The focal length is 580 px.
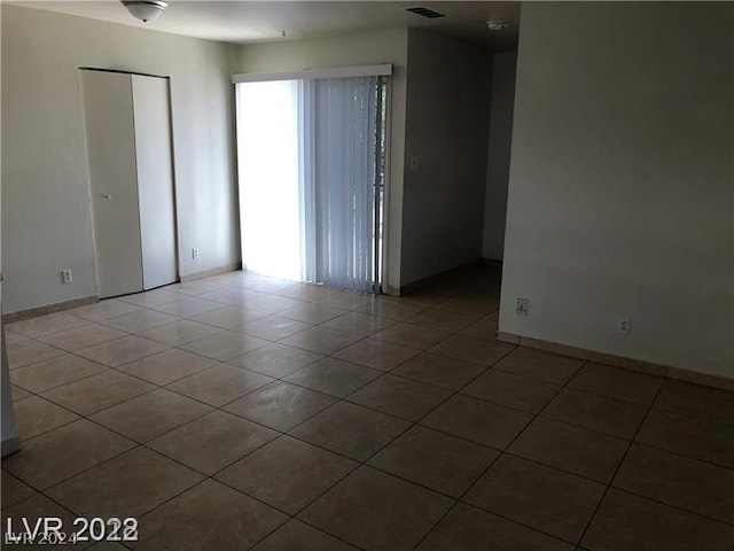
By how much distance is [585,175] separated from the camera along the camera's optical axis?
12.7ft

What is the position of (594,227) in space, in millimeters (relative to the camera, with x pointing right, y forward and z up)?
(1513, 3887, 316)

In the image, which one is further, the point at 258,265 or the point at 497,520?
the point at 258,265

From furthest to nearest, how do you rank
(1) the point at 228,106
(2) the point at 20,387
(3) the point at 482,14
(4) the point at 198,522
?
(1) the point at 228,106 → (3) the point at 482,14 → (2) the point at 20,387 → (4) the point at 198,522

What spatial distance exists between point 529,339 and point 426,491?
2057 millimetres

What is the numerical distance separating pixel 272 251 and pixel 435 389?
3.27 m

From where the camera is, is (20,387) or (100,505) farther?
(20,387)

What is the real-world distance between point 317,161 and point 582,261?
9.19 ft

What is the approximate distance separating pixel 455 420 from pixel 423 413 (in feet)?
0.60

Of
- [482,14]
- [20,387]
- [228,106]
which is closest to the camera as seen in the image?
[20,387]

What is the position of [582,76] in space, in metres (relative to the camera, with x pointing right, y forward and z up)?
(1.38, 3.76, 1.28)

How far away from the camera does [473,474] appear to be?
2646mm

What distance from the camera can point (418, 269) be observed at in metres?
5.80

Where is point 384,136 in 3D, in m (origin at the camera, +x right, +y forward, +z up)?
(0.16, 5.34, 1.27)

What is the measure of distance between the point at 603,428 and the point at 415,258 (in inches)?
115

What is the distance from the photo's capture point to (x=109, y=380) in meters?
3.60

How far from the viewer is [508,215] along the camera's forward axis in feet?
13.8

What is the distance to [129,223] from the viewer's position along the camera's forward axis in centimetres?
539

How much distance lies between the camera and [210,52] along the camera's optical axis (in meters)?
5.91

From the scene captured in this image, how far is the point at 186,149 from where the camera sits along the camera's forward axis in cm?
582

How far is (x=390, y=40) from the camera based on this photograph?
202 inches

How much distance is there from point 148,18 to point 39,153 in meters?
1.51

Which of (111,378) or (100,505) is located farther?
(111,378)
